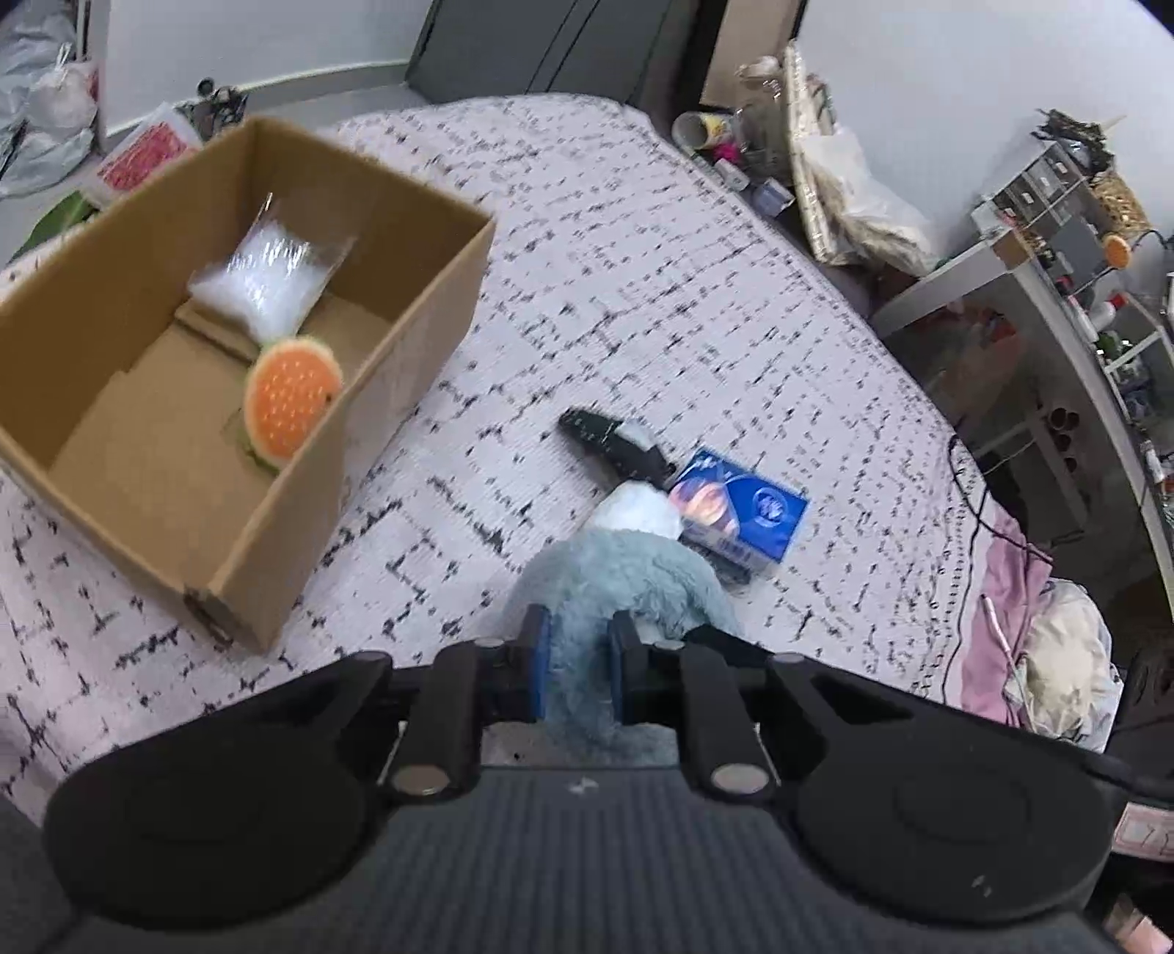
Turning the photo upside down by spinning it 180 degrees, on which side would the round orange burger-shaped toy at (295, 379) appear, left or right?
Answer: Right.
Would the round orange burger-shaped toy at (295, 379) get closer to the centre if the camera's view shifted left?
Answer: Yes.
